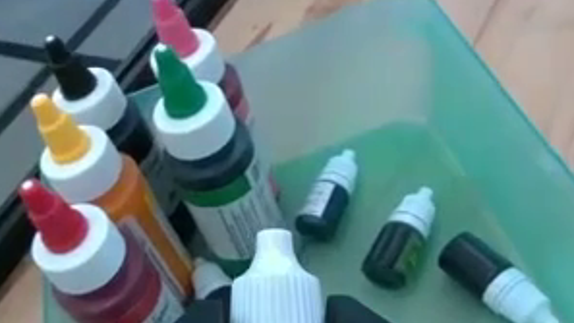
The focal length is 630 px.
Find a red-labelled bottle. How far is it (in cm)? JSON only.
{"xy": [109, 291], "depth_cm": 20.3}
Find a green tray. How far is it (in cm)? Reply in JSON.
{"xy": [375, 82], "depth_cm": 30.3}
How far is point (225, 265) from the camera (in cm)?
27.4
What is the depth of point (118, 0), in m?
2.15
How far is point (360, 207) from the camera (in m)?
0.29
